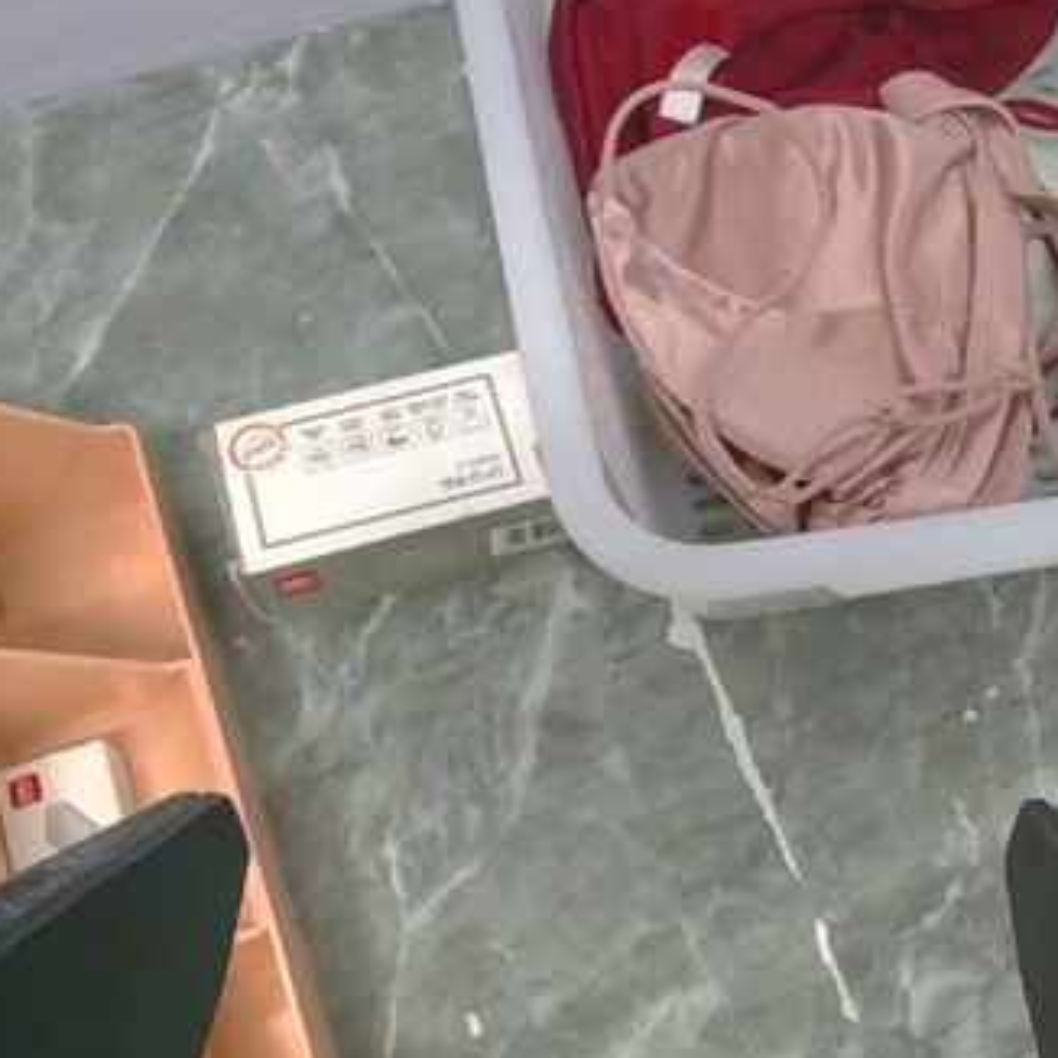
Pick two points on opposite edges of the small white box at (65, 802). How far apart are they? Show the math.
Physical size ≈ 3.4 cm
Endpoints: (0, 824), (129, 781)
Apparent size = √((129 - 0)² + (824 - 781)²) = 136 px
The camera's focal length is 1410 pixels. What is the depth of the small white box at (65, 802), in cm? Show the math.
Depth = focal length × physical size / apparent size = 1410 × 3.4 / 136 = 35.2 cm
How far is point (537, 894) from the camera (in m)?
0.41
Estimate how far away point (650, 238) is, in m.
0.42
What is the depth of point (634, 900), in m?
0.41
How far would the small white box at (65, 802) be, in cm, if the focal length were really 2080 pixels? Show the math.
Depth = focal length × physical size / apparent size = 2080 × 3.4 / 136 = 52.0 cm
